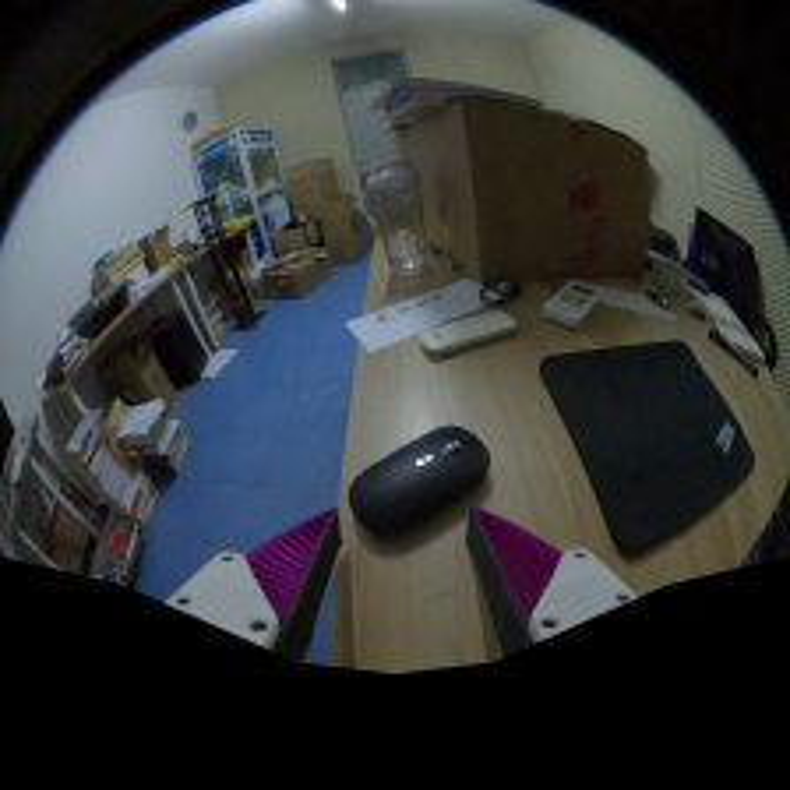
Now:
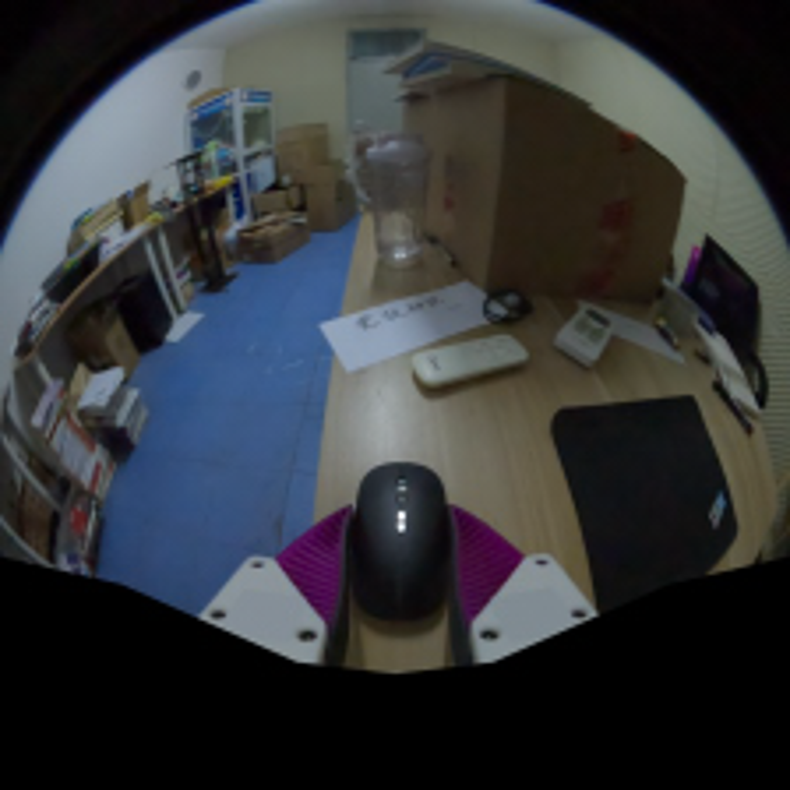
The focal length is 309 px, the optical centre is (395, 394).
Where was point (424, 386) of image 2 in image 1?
[431, 353]
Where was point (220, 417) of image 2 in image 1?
[261, 442]
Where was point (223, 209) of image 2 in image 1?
[245, 250]
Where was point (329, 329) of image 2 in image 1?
[353, 326]
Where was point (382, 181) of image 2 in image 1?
[383, 204]
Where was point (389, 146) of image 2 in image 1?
[384, 174]
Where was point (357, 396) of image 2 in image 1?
[378, 367]
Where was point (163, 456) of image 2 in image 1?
[207, 481]
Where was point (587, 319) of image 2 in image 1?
[572, 291]
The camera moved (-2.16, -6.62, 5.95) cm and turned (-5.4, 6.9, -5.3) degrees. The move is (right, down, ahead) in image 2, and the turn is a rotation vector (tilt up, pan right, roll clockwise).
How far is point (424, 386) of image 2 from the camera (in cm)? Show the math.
Same point in image 1: (431, 353)
Lens distortion: small
Without the rotation = (431, 353) rotated by (5.4, -6.9, 5.3) degrees = (399, 325)
Parallax in y = 325 - 386 = -61 px
Pixels from centre = 325 - 394 = -69 px
Depth = (focal length · move down - pixels from centre · move ahead) / parallax = (309 · (-6.62) - (-69) · 5.95) / (-61) = (-2045.58 - (-410.55)) / (-61) = -1635.03 / (-61) = 26.8 cm
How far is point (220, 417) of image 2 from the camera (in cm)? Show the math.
Same point in image 1: (261, 442)
Lens distortion: too large to triangulate
Depth ≈ 116.3 cm
